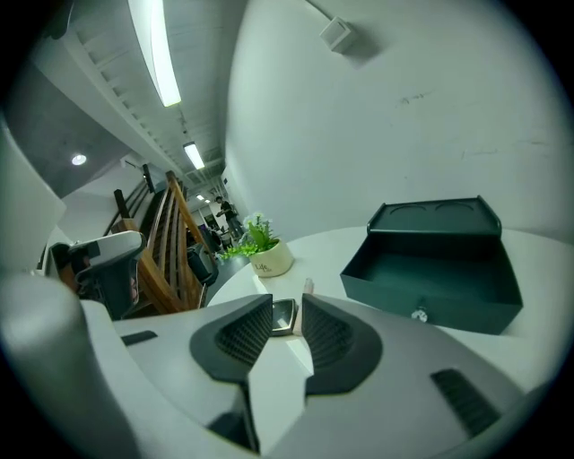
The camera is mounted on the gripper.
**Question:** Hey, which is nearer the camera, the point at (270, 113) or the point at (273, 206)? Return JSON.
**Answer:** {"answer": "point at (270, 113)"}

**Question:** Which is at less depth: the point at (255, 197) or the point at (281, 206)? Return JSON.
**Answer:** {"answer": "point at (281, 206)"}

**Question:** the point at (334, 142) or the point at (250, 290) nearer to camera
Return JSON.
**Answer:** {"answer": "point at (250, 290)"}

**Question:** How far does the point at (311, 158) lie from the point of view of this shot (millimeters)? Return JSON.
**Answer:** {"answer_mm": 565}

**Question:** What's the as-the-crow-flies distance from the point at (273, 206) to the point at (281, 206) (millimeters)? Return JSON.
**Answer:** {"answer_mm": 178}

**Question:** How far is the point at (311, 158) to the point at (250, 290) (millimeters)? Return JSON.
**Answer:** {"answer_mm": 574}

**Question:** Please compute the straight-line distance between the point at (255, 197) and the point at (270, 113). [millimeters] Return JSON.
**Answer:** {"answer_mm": 1243}

